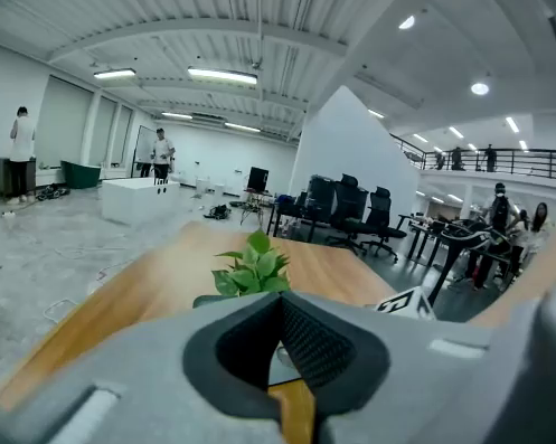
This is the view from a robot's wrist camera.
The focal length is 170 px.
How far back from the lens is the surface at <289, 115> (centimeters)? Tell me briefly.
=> The surface at <289, 115> sits 431.0 centimeters from the camera.
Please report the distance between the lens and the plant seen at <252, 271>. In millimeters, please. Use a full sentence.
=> The plant seen at <252, 271> has a depth from the camera of 337 millimeters.
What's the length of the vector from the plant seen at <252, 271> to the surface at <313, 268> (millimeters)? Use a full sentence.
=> A string stretched from the plant seen at <252, 271> to the surface at <313, 268> would measure 455 millimeters.
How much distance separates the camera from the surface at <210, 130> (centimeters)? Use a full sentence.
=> The distance from the camera to the surface at <210, 130> is 490.5 centimeters.
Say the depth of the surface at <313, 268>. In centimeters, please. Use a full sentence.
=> The camera sees the surface at <313, 268> at a depth of 72.7 centimeters.
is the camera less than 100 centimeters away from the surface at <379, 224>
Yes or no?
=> No.
